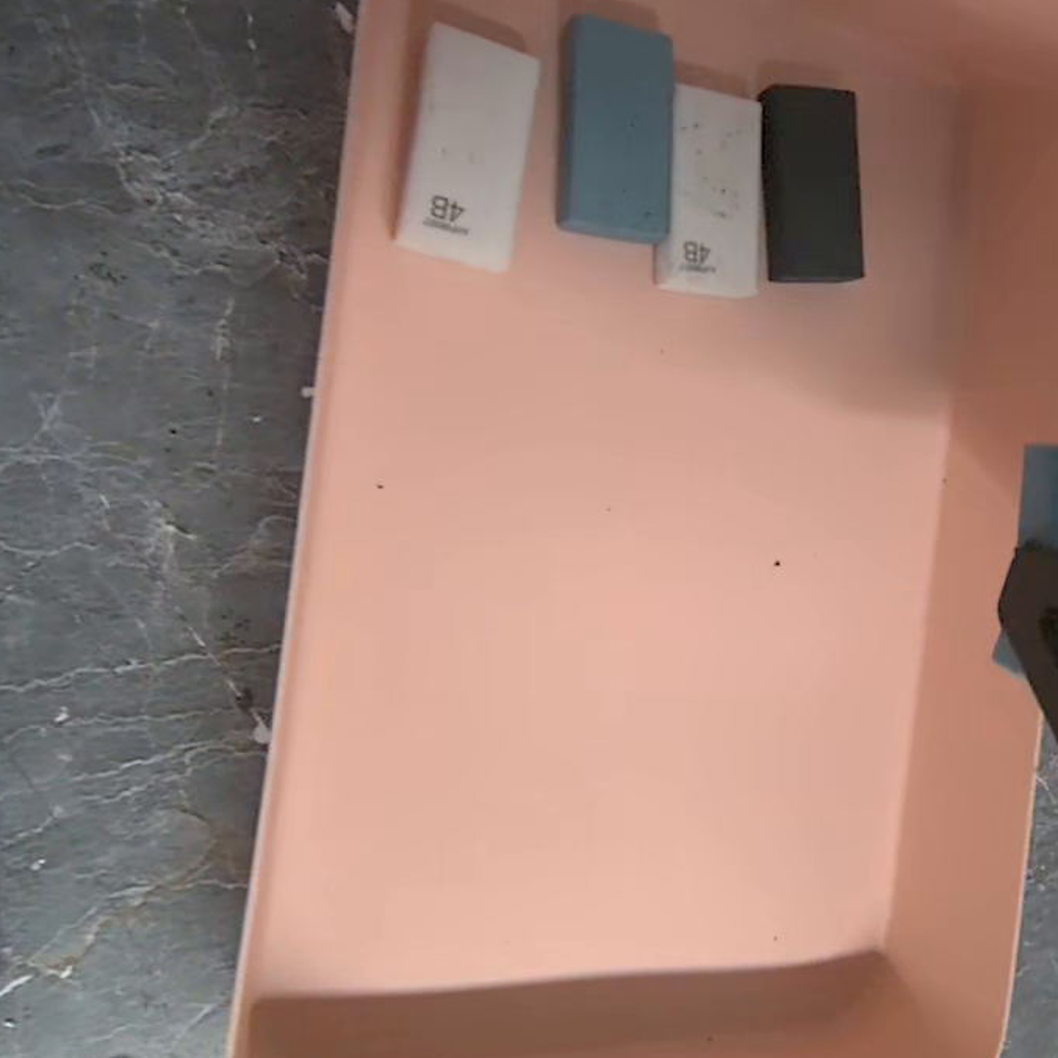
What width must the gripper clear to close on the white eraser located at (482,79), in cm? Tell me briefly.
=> To fit around the white eraser located at (482,79), the fingers should spread 2.4 centimetres.
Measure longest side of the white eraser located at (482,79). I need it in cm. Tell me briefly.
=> The longest side of the white eraser located at (482,79) is approximately 4.4 centimetres.
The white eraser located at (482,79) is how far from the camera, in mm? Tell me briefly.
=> The z-distance from the camera to the white eraser located at (482,79) is 224 millimetres.
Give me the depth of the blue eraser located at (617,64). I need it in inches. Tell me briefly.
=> From the viewpoint of this photo, the blue eraser located at (617,64) is 9.4 inches away.
